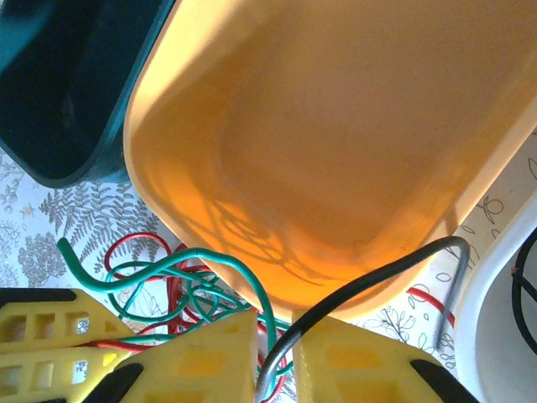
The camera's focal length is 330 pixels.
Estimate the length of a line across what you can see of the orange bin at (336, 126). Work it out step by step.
Actual span ≈ 16.4 cm
Opposite edges: (125, 159), (509, 159)
Apparent span = 509 - 125 = 384 px
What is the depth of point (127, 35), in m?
0.272
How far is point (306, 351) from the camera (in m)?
0.068
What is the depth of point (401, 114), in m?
0.173
